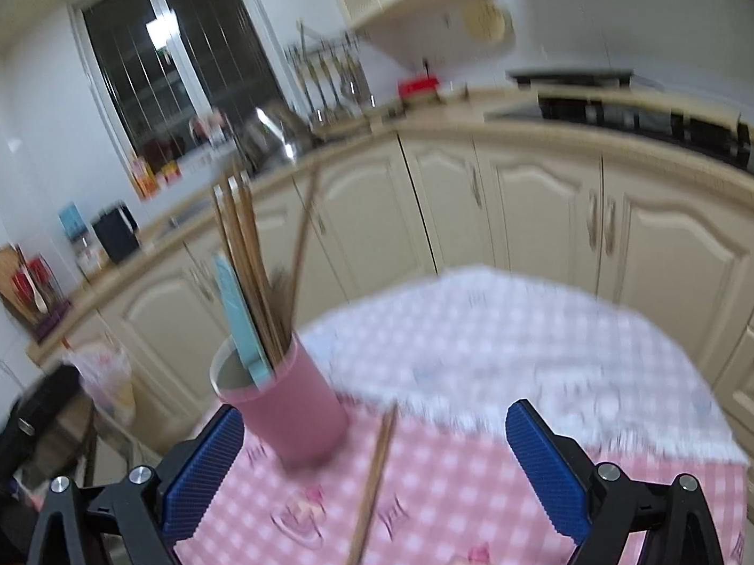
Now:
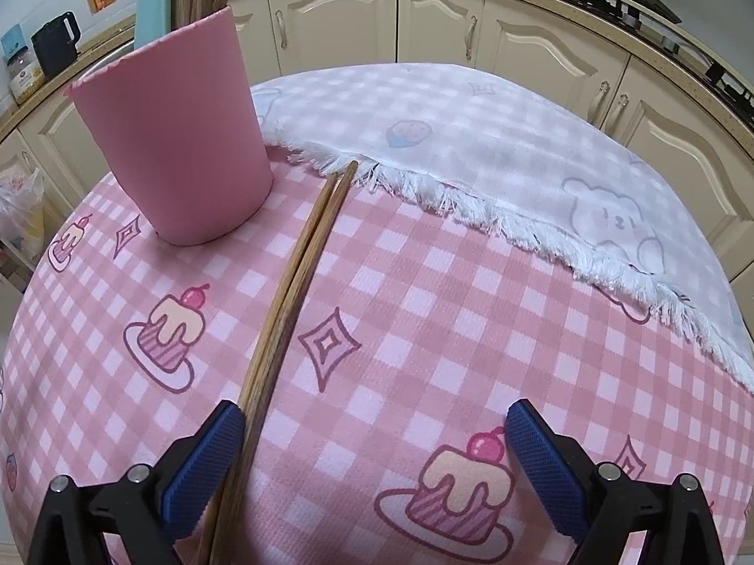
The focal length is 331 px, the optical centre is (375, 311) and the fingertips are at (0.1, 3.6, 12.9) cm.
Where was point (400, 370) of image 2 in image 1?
[431, 523]
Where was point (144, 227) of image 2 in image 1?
[269, 452]
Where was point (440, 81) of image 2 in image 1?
[446, 301]
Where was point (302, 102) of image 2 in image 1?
[354, 346]
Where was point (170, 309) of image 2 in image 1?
[300, 502]
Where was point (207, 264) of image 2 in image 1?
[317, 475]
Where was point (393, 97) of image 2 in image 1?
[414, 330]
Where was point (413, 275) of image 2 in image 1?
[436, 471]
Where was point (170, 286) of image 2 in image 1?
[296, 488]
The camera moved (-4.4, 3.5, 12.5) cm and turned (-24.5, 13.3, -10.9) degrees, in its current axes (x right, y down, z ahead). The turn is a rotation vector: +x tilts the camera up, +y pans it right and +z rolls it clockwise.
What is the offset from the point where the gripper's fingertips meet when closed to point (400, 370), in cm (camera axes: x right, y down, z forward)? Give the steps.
Match in image 1: (431, 523)
Lens distortion: noticeable, but triangulation still works here
Corrected for the turn = (431, 523) rotated by (24.5, -13.3, 10.9) degrees = (328, 357)
Parallax in x = 328 - 400 = -72 px
Pixels from centre = 328 - 375 = -47 px
Depth = (focal length * move right - pixels from centre * move ahead) / parallax = (331 * (-4.4) - (-47) * 12.5) / (-72) = (-1456.4 - (-587.5)) / (-72) = -868.9 / (-72) = 12.1 cm
Right of the camera = (x - centre x) * depth / focal length = (400 - 375) * 12.1 / 331 = 0.9 cm
Down from the camera = (y - centre y) * depth / focal length = (370 - 311) * 12.1 / 331 = 2.2 cm
Offset = (right, down, depth) - fingertips = (0.9, 2.2, 12.1) - (0.1, 3.6, 12.9) = (0.8, -1.4, -0.8) cm
Between the fingers? maybe
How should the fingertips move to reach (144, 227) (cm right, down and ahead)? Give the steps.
Match in image 1: (269, 452)
Lens distortion: too large to triangulate
Estimated depth: about 16.7 cm
Right of the camera: about -14.7 cm
Down from the camera: about -5.4 cm
Offset = (right, down, depth) - fingertips = (-14.7, -5.4, 16.7) - (0.1, 3.6, 12.9) = (-14.8, -9.0, 3.8) cm
Between the fingers? no
